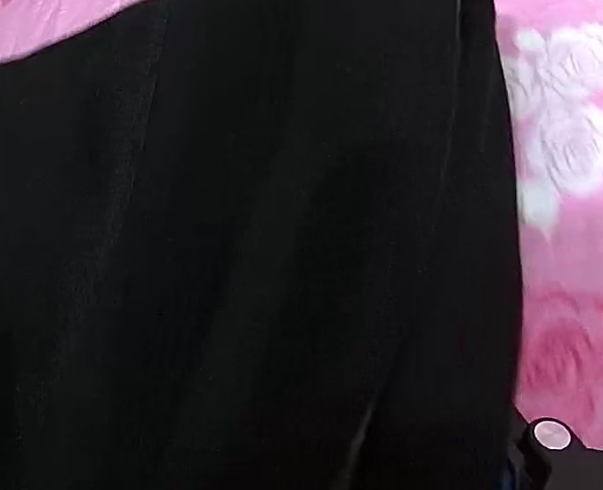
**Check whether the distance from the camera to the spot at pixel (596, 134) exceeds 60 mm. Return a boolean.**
true

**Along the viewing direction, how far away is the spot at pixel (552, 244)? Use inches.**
The z-distance from the camera to the spot at pixel (552, 244) is 4.4 in.

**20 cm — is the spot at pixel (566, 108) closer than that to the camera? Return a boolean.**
true

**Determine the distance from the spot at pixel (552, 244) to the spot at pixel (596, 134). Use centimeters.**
distance from the spot at pixel (552, 244) to the spot at pixel (596, 134) is roughly 3.1 cm

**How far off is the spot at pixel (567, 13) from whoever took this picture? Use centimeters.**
From where the picture was taken, the spot at pixel (567, 13) is about 13.8 cm away.

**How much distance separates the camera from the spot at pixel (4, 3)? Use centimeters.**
The estimated depth of the spot at pixel (4, 3) from the camera is 36.3 cm.

